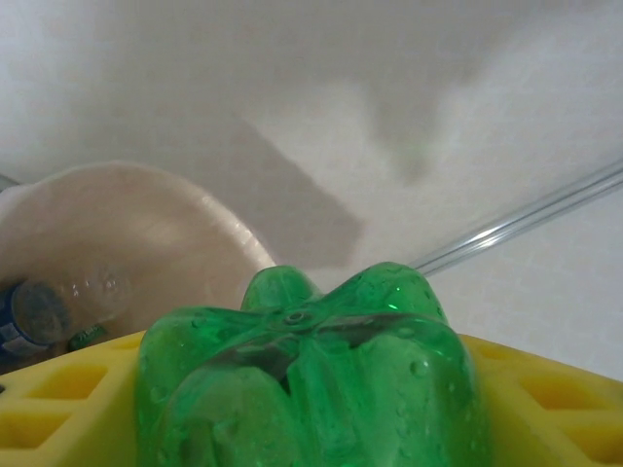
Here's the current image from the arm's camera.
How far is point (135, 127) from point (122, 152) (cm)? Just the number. 4.8
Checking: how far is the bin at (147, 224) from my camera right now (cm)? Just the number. 34.3
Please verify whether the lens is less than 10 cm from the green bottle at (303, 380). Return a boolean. True
